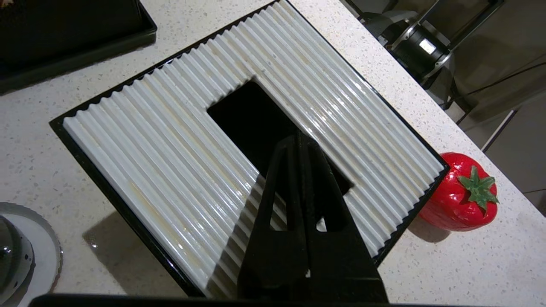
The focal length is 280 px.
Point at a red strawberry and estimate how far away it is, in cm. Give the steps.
Location: (460, 198)
Endpoints: (451, 231), (477, 162)
Size in the image = √((477 - 451)² + (231 - 162)²) = 74 px
True size ≈ 7.1 cm
Depth = focal length · true size / size in the image = 280 · 7.1 / 74 = 26.9 cm
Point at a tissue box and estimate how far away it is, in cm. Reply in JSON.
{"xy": [178, 161], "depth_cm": 11.2}
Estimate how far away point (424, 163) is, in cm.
13.8
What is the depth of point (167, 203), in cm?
10.5
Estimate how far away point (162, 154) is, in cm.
11.0
